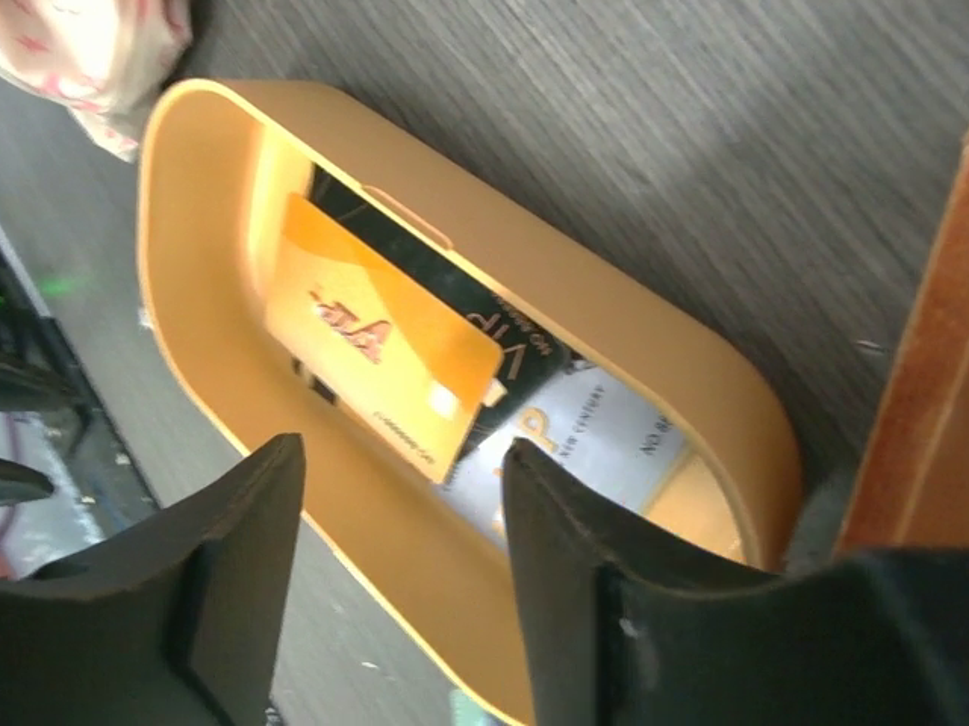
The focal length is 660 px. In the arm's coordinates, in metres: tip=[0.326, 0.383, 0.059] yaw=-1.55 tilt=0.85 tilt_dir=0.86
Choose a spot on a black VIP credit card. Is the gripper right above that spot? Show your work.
Black VIP credit card: at (538, 354)
Spot straight below the gripper: (484, 405)
Error right in the image: about 0.015 m
Error up in the image: about 0.017 m
Image right, in the arm's axes = (cos(yaw), sin(yaw)) = (cos(-1.55), sin(-1.55)) = (0.021, -1.000)
Image up, in the arm's axes = (-sin(yaw), cos(yaw)) = (1.000, 0.021)
Move = error right * image right + error up * image up = 0.015 * (0.021, -1.000) + 0.017 * (1.000, 0.021) = (0.017, -0.015) m
Target = tip + move = (0.326, 0.383) + (0.017, -0.015) = (0.343, 0.368) m
Length of the move = sqrt(0.017^2 + (-0.015)^2) = 0.023 m
Lined up (within 0.02 m)? 0.023 >= 0.02, so no
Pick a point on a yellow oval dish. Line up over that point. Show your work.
Yellow oval dish: at (238, 139)
Spot straight below the gripper: (484, 405)
Error right in the image: about -0.085 m
Error up in the image: about 0.066 m
Image right, in the arm's axes = (cos(yaw), sin(yaw)) = (cos(-1.55), sin(-1.55)) = (0.021, -1.000)
Image up, in the arm's axes = (-sin(yaw), cos(yaw)) = (1.000, 0.021)
Move = error right * image right + error up * image up = -0.085 * (0.021, -1.000) + 0.066 * (1.000, 0.021) = (0.064, 0.086) m
Target = tip + move = (0.326, 0.383) + (0.064, 0.086) = (0.390, 0.469) m
Length of the move = sqrt(0.064^2 + 0.086^2) = 0.107 m
Lined up already (within 0.02 m)? 0.107 >= 0.02, so no
